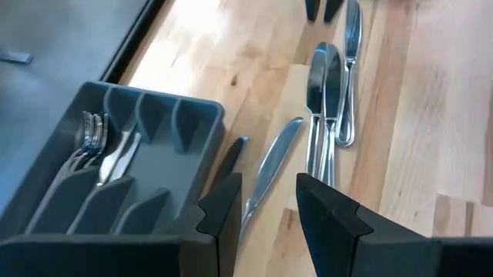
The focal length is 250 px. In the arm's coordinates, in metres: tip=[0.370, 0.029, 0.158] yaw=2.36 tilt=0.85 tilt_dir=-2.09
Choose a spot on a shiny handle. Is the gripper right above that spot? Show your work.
Shiny handle: at (327, 165)
Where the gripper would land: (304, 228)
Offset right in the picture ≈ 0.031 m
Offset up in the picture ≈ 0.064 m
Picture right, in the arm's axes = (cos(yaw), sin(yaw)) = (cos(2.36), sin(2.36)) = (-0.710, 0.704)
Picture up, in the arm's axes = (-sin(yaw), cos(yaw)) = (-0.704, -0.710)
Move = offset right × picture right + offset up × picture up = 0.031 × (-0.710, 0.704) + 0.064 × (-0.704, -0.710) = (-0.067, -0.024) m
New position = tip + move = (0.370, 0.029) + (-0.067, -0.024) = (0.303, 0.005) m
Distance to move = √((-0.067)² + (-0.024)²) = 0.071 m
Lined up (within 0.02 m)? 0.071 ≥ 0.02, so no
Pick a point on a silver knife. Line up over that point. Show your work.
Silver knife: at (276, 155)
Where the gripper would land: (304, 228)
Offset right in the picture ≈ -0.023 m
Offset up in the picture ≈ 0.080 m
Picture right, in the arm's axes = (cos(yaw), sin(yaw)) = (cos(2.36), sin(2.36)) = (-0.710, 0.704)
Picture up, in the arm's axes = (-sin(yaw), cos(yaw)) = (-0.704, -0.710)
Move = offset right × picture right + offset up × picture up = -0.023 × (-0.710, 0.704) + 0.080 × (-0.704, -0.710) = (-0.040, -0.073) m
New position = tip + move = (0.370, 0.029) + (-0.040, -0.073) = (0.330, -0.044) m
Distance to move = √((-0.040)² + (-0.073)²) = 0.083 m
Lined up before the move (within 0.02 m)? 0.083 ≥ 0.02, so no
